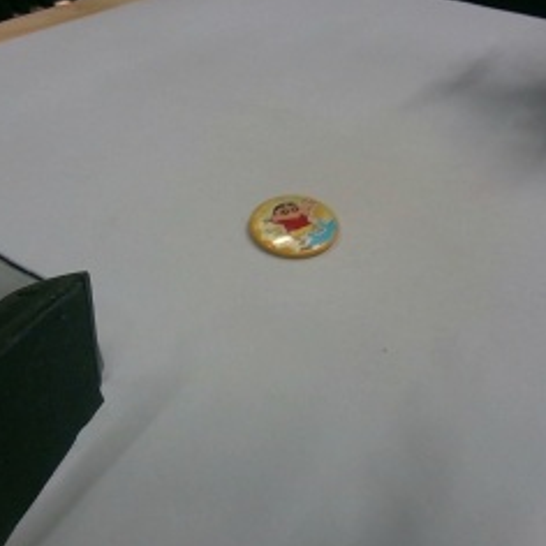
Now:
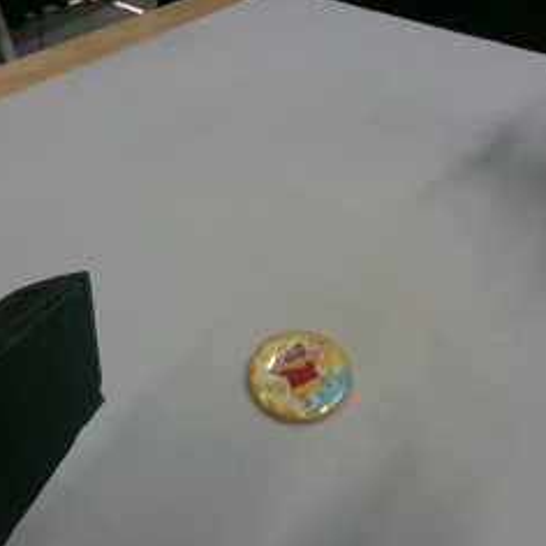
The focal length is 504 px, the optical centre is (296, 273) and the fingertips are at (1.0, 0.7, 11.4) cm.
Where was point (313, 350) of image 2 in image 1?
[305, 207]
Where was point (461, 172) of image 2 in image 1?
[435, 94]
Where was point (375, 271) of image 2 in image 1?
[358, 159]
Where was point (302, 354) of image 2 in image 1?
[296, 209]
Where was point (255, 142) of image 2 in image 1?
[247, 72]
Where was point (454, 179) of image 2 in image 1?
[429, 99]
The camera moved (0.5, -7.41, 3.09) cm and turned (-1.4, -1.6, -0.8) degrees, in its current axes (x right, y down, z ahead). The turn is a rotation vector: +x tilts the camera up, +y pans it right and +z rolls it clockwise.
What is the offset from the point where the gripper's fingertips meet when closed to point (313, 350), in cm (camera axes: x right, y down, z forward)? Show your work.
Same point in image 1: (305, 207)
Lens distortion: small
With the camera's turn undone = (305, 207) rotated by (1.4, 1.6, 0.8) degrees = (320, 195)
Disparity in y = 195 - 350 = -155 px
Pixels from centre = 195 - 273 = -78 px
Depth = (focal length * move down - pixels from centre * move ahead) / disparity = (504 * (-7.41) - (-78) * 3.09) / (-155) = (-3734.64 - (-241.02)) / (-155) = -3493.62 / (-155) = 22.5 cm
Right of the camera = (x - centre x) * depth / focal length = (313 - 296) * 22.5 / 504 = 0.8 cm
Down from the camera = (y - centre y) * depth / focal length = (350 - 273) * 22.5 / 504 = 3.4 cm
Offset = (right, down, depth) - fingertips = (0.8, 3.4, 22.5) - (1.0, 0.7, 11.4) = (-0.2, 2.7, 11.1) cm
Between the fingers? no
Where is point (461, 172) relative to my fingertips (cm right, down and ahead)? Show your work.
Same point in image 1: (435, 94)
Lens distortion: small
With the camera's turn undone = (435, 94) rotated by (1.4, 1.6, 0.8) degrees = (454, 81)
Disparity in y = 81 - 172 = -91 px
Pixels from centre = 81 - 273 = -192 px
Depth = (focal length * move down - pixels from centre * move ahead) / disparity = (504 * (-7.41) - (-192) * 3.09) / (-91) = (-3734.64 - (-593.28)) / (-91) = -3141.36 / (-91) = 34.5 cm
Right of the camera = (x - centre x) * depth / focal length = (461 - 296) * 34.5 / 504 = 11.3 cm
Down from the camera = (y - centre y) * depth / focal length = (172 - 273) * 34.5 / 504 = -6.9 cm
Offset = (right, down, depth) - fingertips = (11.3, -6.9, 34.5) - (1.0, 0.7, 11.4) = (10.3, -7.6, 23.1) cm
Between the fingers? no
